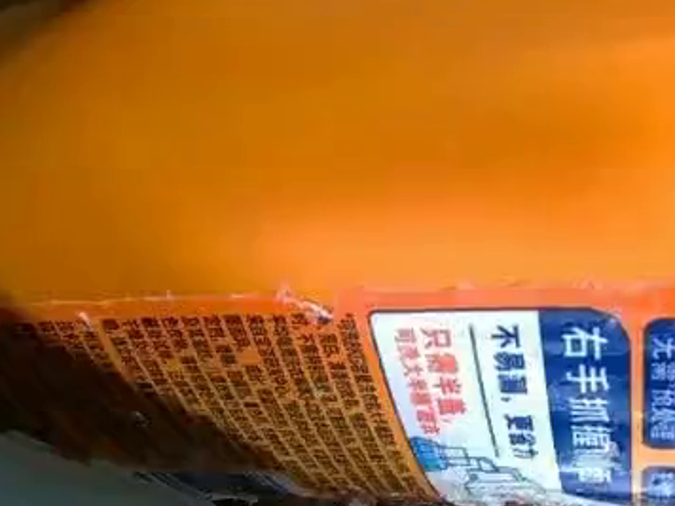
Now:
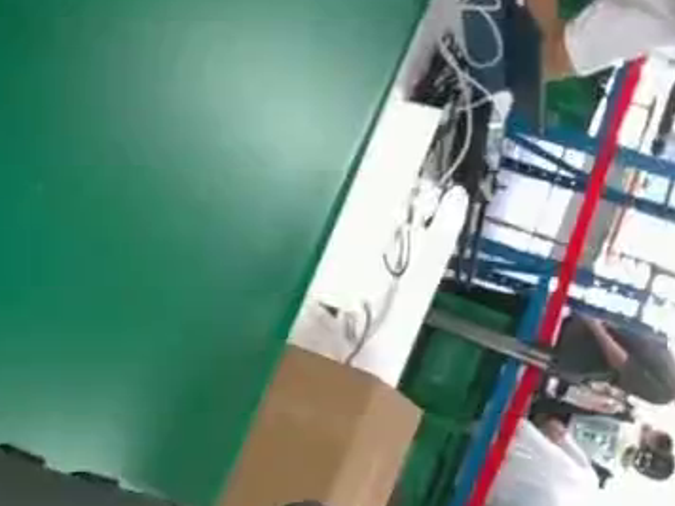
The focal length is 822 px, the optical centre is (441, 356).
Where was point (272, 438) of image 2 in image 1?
out of view
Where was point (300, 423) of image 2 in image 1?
out of view
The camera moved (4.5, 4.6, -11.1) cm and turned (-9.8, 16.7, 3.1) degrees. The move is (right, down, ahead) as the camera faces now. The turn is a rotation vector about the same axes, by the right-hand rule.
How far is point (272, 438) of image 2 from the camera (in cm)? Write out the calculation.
Same point in image 1: out of view, so can't triangulate
Depth: about 85.8 cm
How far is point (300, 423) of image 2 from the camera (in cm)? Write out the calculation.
Same point in image 1: out of view, so can't triangulate
Depth: about 86.0 cm
